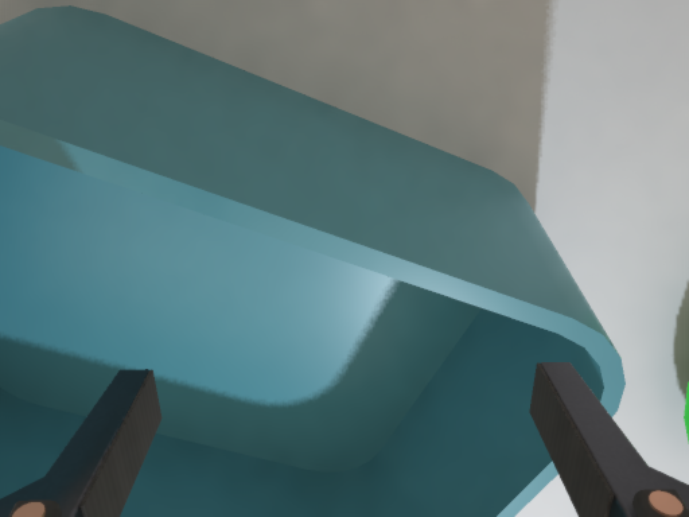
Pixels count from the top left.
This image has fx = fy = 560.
Operator: Give the 3D distance separating the bin located at (257, 315) and the surface at (634, 420).
A: 0.11 meters
B: 0.21 meters
C: 0.06 meters
Robot: B
Operator: how far is it the surface at (20, 190) to the surface at (22, 78)
A: 0.10 meters
B: 0.16 meters
Robot: A
Operator: Depth to the bin located at (257, 315), please.
A: 0.14 meters
B: 0.08 meters
C: 0.25 meters
Robot: C
Operator: At what distance from the camera does the surface at (634, 420) appear?
A: 0.30 meters
B: 0.58 meters
C: 0.15 meters
D: 0.08 meters
Robot: A
Operator: Tell me the distance from the camera to the surface at (412, 47).
A: 0.19 meters
B: 0.27 meters
C: 0.13 meters
D: 0.09 meters
Robot: A
Operator: Please tell me the depth of the surface at (20, 190) as seen from the camera.
A: 0.21 meters
B: 0.12 meters
Robot: A
Operator: how far is the surface at (591, 138) from the surface at (389, 102) in real life
A: 0.08 meters
B: 0.04 meters
C: 0.02 meters
D: 0.16 meters
Robot: A
